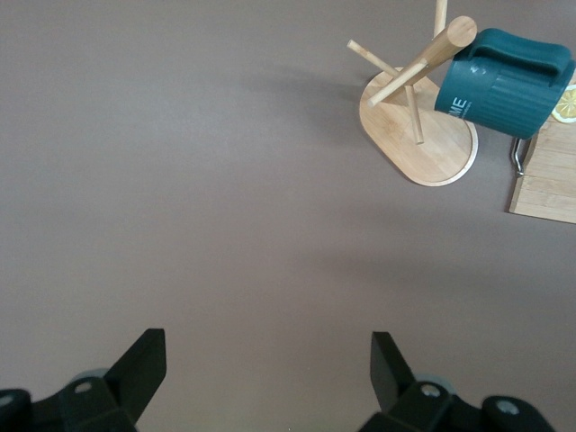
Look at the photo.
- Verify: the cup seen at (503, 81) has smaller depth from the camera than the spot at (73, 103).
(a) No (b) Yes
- b
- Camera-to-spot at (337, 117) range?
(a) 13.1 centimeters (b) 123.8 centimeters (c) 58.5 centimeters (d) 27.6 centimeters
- c
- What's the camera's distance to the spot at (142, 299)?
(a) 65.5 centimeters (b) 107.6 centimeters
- a
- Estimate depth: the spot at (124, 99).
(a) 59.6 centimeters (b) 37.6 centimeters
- a
